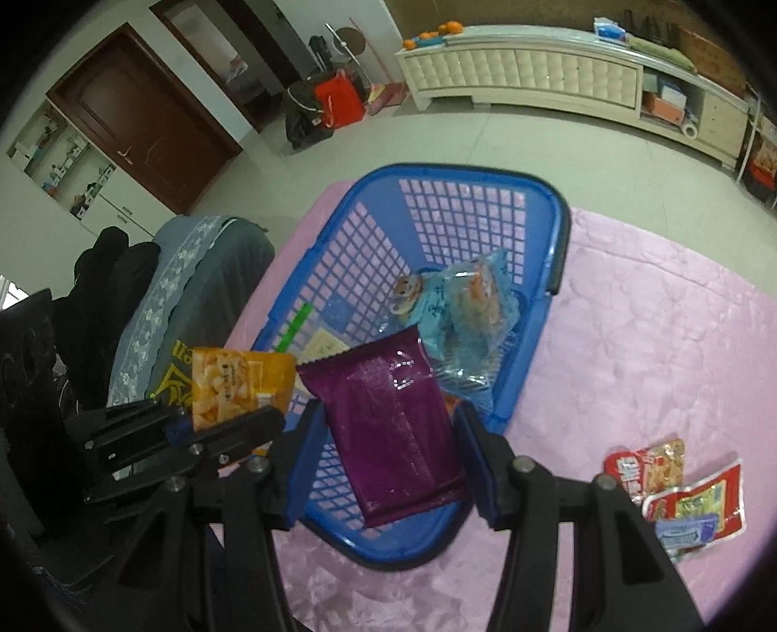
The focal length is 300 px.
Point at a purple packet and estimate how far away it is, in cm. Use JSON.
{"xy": [394, 428], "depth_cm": 10.8}
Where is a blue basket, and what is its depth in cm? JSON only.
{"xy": [558, 234], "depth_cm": 15.1}
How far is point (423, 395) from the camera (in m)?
0.112
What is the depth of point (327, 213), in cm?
43.5
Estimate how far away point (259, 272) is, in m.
0.675
